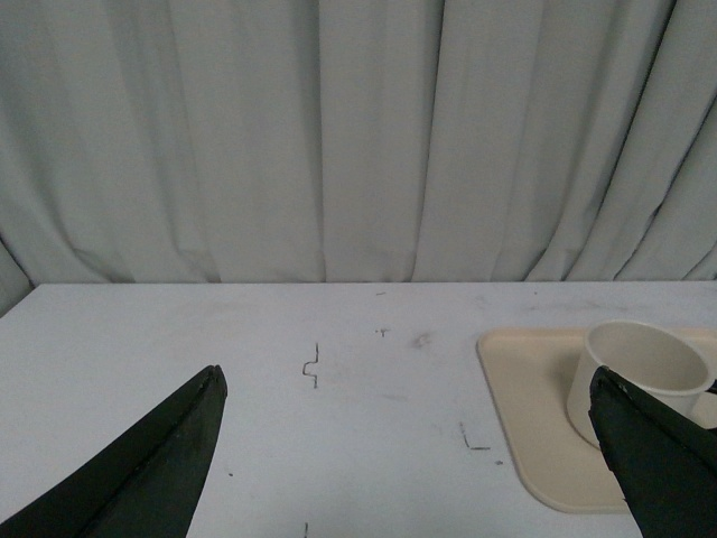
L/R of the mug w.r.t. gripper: right
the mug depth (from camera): 39.0 cm
